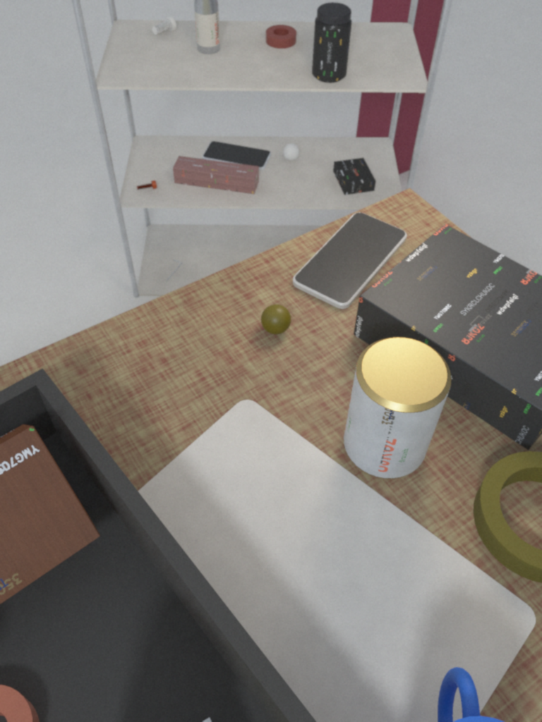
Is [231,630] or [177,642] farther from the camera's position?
[177,642]

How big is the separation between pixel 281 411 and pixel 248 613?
7.45 inches

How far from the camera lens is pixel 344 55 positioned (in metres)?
1.250

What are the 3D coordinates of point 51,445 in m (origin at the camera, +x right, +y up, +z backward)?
(-0.196, -0.076, -0.604)

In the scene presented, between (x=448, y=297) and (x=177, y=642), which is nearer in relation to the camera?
(x=177, y=642)

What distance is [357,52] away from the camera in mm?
1363

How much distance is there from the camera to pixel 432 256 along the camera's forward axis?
0.684 meters

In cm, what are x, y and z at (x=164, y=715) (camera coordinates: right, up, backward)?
(-7.4, -24.6, -46.9)

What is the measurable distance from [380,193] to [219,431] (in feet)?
3.451

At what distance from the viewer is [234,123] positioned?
2.198 metres

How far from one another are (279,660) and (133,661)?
4.16 inches

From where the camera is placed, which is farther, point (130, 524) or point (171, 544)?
point (130, 524)

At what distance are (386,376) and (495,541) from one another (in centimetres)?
15.9

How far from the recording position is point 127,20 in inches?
56.58

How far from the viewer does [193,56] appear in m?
1.347

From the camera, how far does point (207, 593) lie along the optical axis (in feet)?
1.478

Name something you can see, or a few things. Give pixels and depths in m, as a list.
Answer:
- ball [276, 319]: 0.669 m

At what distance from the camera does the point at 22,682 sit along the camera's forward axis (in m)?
0.482
